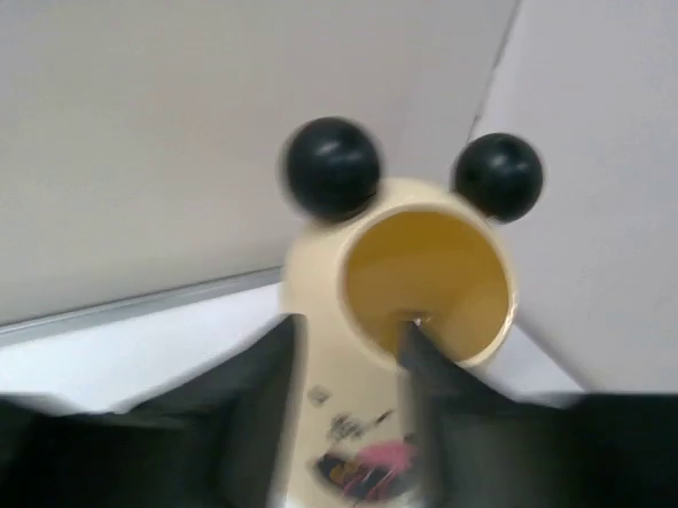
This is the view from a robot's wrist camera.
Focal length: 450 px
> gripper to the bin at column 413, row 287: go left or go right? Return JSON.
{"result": "right"}
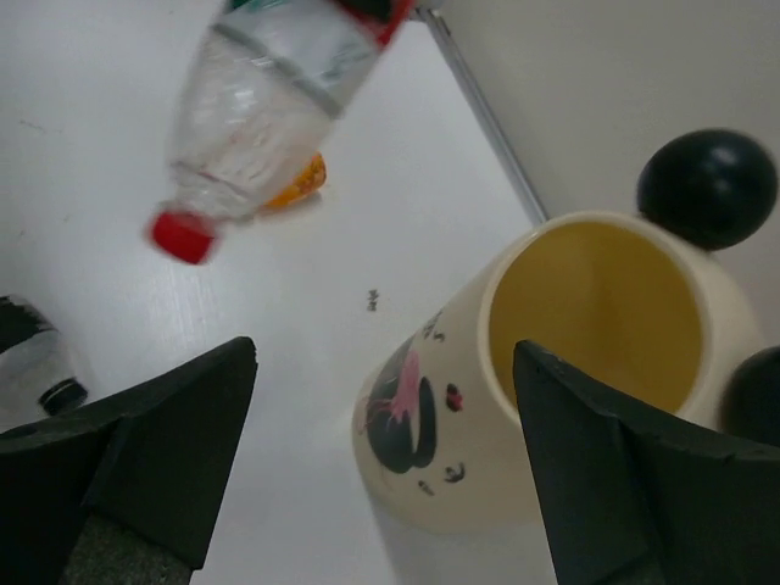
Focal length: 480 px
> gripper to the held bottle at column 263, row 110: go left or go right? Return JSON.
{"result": "left"}
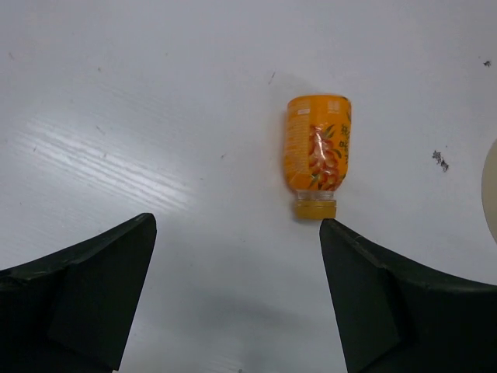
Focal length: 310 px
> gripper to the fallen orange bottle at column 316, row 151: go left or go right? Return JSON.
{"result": "right"}
